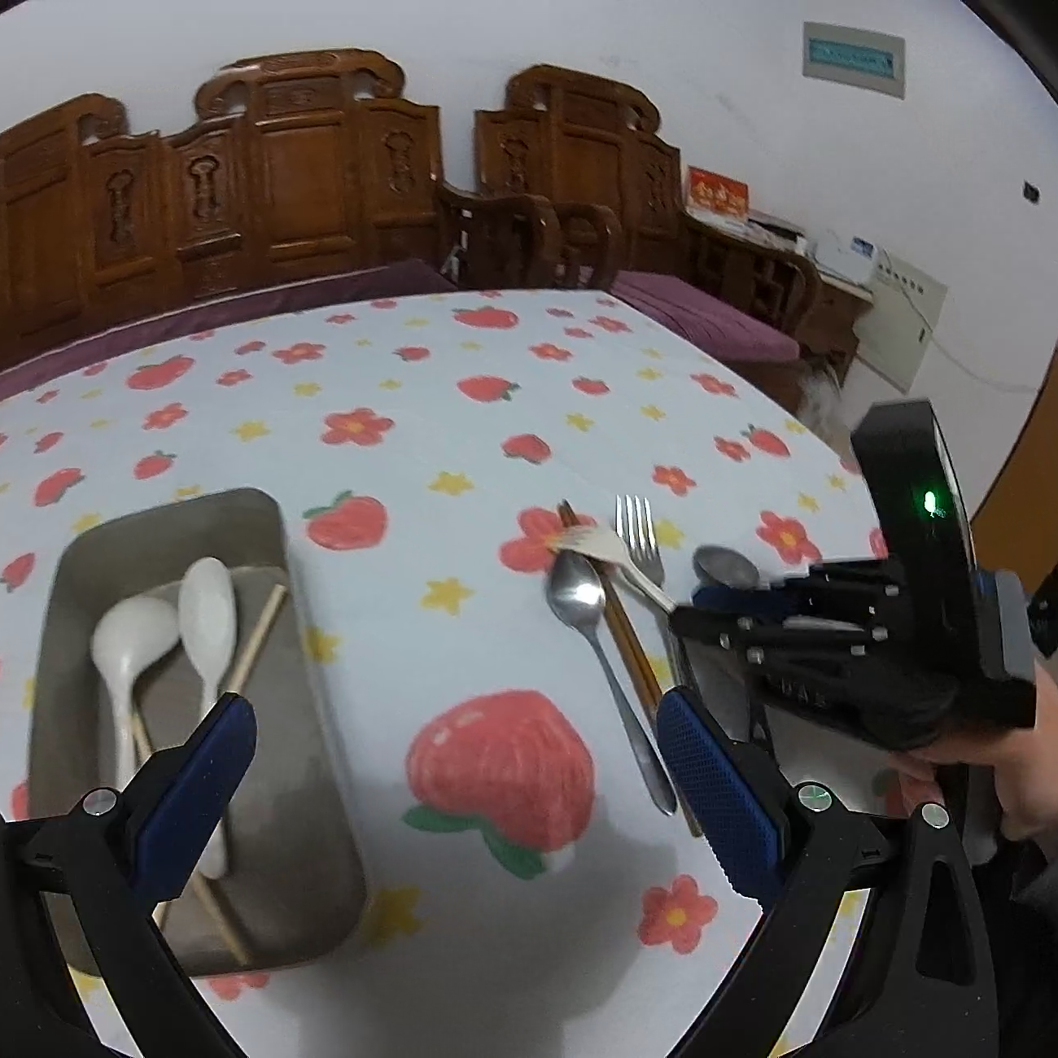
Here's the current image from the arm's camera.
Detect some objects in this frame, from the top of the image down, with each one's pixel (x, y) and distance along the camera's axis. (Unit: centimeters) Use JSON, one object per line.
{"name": "carved wooden sofa", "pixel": [559, 134], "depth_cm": 101.7}
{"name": "purple seat cushion", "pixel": [725, 333], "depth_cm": 88.7}
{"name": "silver metal fork", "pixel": [634, 525], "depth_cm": 29.9}
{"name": "silver metal spoon", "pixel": [574, 592], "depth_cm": 25.0}
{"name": "white plastic spoon", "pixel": [207, 608], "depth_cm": 22.2}
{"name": "white plastic spoon", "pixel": [135, 632], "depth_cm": 20.1}
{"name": "brown wooden chopstick", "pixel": [636, 663], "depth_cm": 23.1}
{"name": "light wooden chopstick", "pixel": [202, 887], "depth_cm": 14.7}
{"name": "gray metal tray", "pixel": [294, 889], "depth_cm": 15.3}
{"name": "brown wooden chopstick", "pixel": [236, 940], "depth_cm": 13.4}

